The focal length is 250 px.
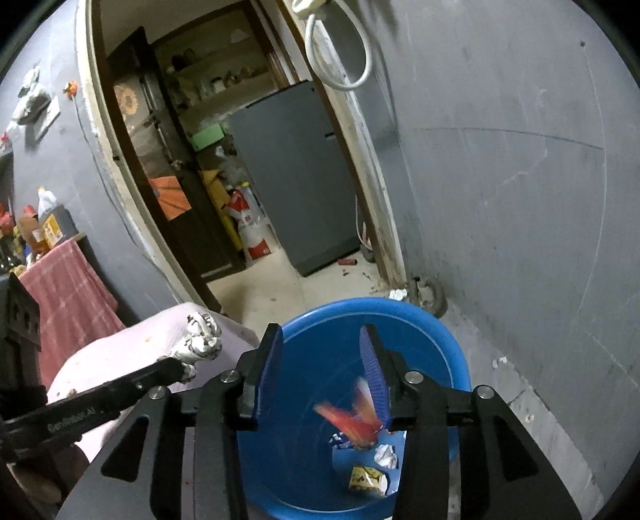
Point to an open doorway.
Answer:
[239, 160]

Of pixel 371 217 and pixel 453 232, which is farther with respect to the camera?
pixel 371 217

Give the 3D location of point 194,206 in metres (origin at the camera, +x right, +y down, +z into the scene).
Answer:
(-0.772, -0.382, 1.377)

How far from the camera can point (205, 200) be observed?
4.566 feet

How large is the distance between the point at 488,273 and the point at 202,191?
4.953 feet

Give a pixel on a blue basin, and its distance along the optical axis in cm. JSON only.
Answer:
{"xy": [440, 340], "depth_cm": 21.5}

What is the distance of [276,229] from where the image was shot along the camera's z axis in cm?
109.4

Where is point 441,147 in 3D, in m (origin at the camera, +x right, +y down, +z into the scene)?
(0.294, -0.284, 0.482)

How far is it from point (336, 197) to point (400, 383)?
107.7 cm

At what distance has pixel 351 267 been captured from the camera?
1.173m

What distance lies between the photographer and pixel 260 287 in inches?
52.67

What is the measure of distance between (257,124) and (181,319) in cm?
88.5

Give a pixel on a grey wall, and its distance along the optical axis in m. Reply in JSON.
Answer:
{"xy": [519, 179], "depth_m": 0.301}

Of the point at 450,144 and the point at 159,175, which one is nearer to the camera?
the point at 450,144

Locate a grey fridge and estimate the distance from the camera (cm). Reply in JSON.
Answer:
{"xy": [295, 176], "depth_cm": 100.8}

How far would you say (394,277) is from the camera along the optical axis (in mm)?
907

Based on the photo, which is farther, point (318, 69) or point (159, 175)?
point (159, 175)

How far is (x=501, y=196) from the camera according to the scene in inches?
14.44

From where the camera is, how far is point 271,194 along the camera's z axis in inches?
39.99

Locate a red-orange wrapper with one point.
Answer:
(353,419)

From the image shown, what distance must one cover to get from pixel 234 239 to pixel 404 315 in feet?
4.978

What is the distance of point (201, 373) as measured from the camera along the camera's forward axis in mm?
243
